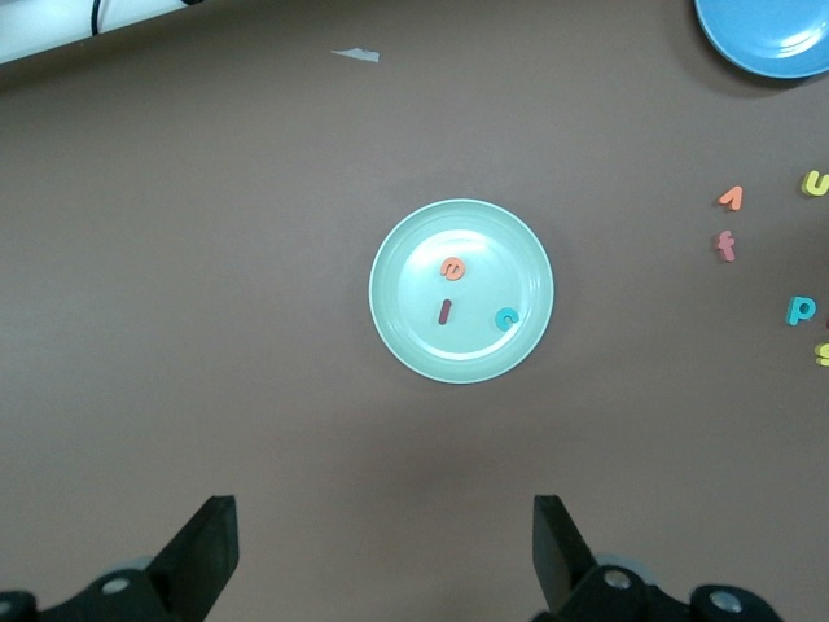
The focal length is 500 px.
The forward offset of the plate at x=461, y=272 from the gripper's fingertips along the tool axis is 39.6 cm.
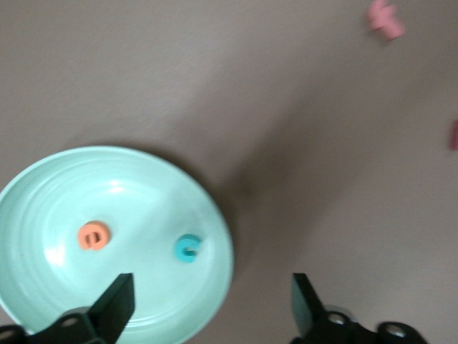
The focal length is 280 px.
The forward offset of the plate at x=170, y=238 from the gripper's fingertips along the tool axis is 8.4 cm.
